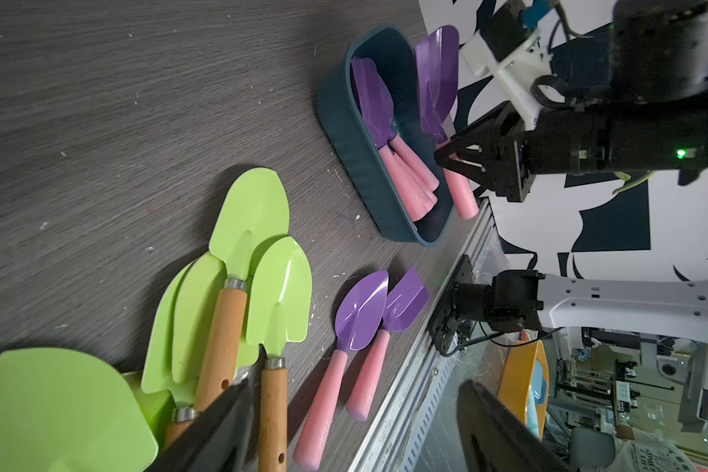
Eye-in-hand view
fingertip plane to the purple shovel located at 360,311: 20.5 centimeters
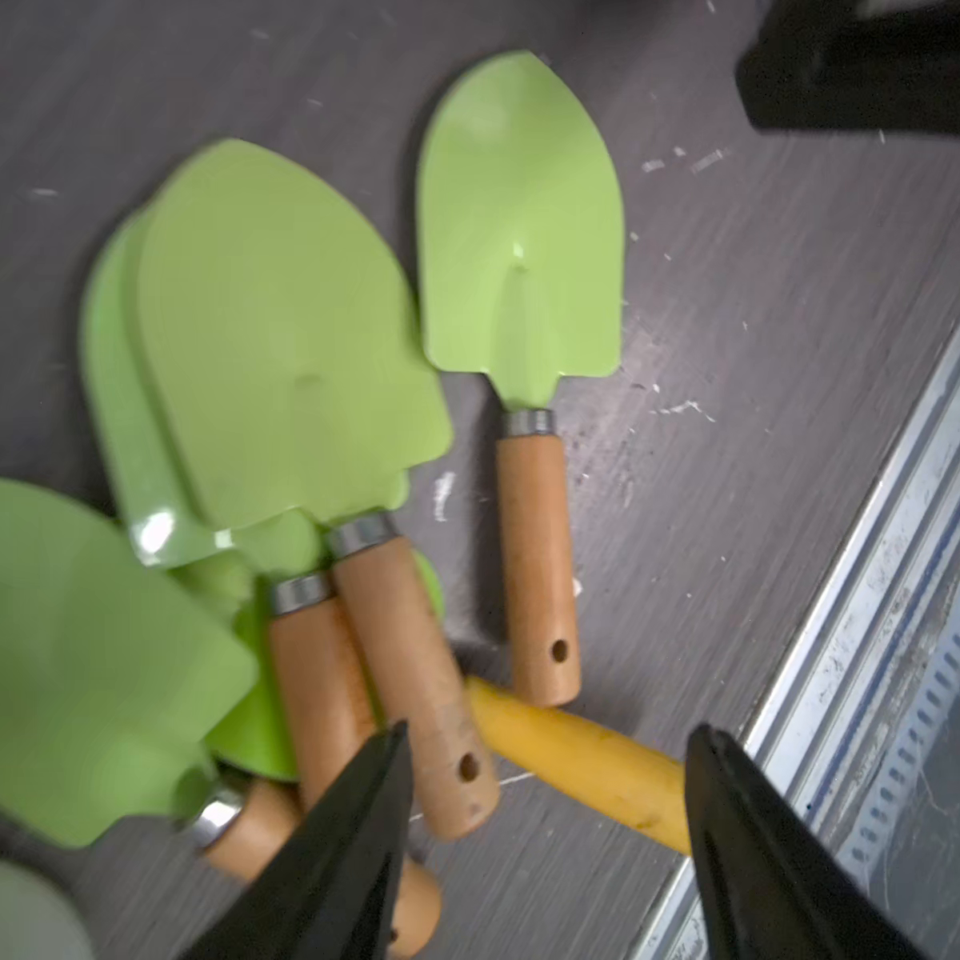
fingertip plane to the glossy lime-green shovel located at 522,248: 12.5 centimeters
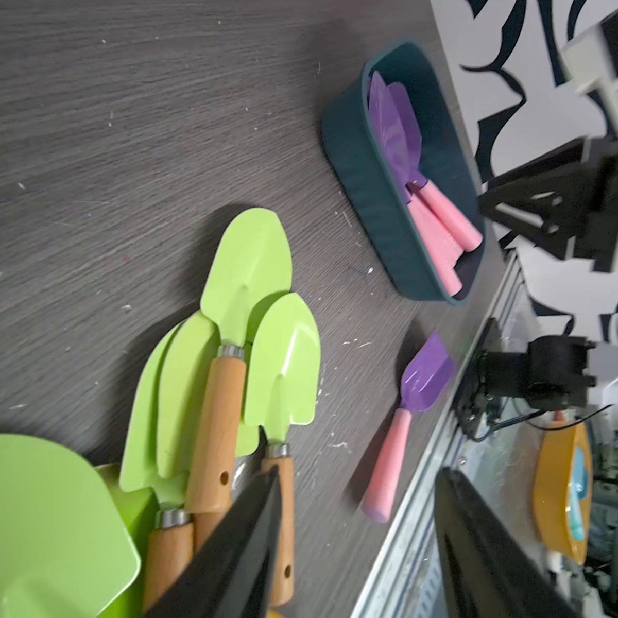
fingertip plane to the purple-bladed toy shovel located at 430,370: 26.8 centimeters
